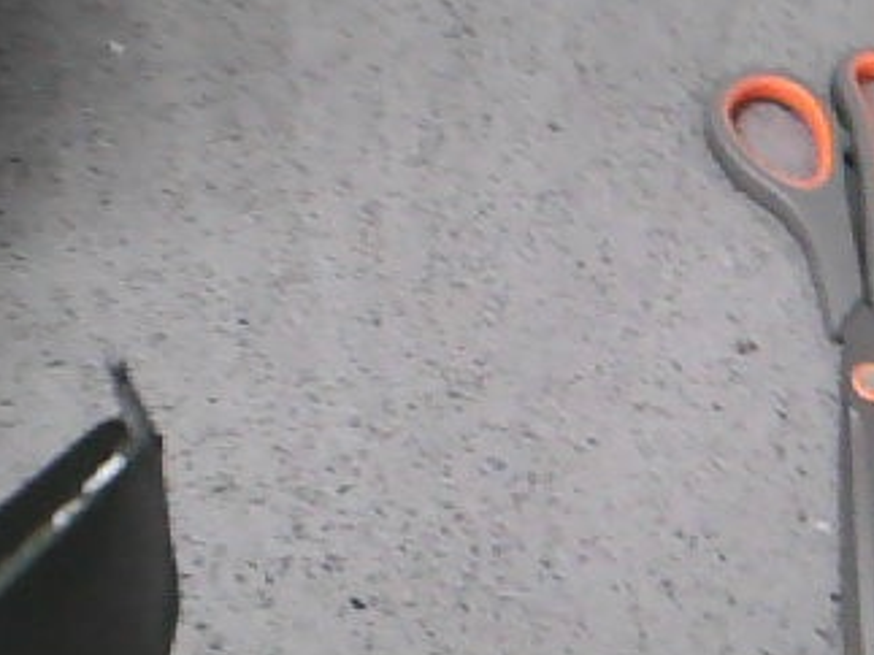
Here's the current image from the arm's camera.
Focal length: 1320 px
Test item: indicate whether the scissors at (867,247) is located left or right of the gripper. Right.
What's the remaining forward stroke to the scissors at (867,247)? The scissors at (867,247): 241 millimeters.
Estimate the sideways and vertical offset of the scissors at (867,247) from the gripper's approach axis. You'd move 89 millimeters right and 90 millimeters down.
